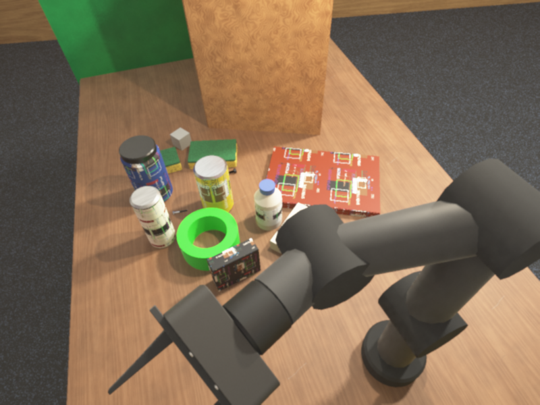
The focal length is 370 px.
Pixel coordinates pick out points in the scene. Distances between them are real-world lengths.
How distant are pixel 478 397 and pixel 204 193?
0.569 metres

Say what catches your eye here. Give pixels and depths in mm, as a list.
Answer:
- can [153, 216]: 659 mm
- jar [145, 165]: 717 mm
- bottle [268, 206]: 699 mm
- sponge [213, 149]: 882 mm

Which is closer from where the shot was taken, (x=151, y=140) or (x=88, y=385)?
(x=88, y=385)

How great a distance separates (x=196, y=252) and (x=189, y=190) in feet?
0.680

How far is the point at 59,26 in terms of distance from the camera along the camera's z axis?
1024 mm

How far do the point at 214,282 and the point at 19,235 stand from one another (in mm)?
1478

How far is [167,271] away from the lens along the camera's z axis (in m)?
0.705

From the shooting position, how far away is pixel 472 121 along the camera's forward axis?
84.36 inches

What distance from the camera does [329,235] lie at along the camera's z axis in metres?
0.347

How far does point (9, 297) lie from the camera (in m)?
1.518

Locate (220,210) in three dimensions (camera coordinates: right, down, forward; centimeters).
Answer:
(-9.9, 1.5, 73.5)

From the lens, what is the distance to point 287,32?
2.460 ft

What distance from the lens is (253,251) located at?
2.096 ft

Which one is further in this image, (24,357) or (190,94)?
(24,357)

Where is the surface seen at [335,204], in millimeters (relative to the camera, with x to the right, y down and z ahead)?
(137, 5, 773)

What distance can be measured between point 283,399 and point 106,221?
50.6cm

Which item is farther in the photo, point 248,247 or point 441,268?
point 248,247

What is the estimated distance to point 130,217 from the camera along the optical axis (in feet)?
2.599
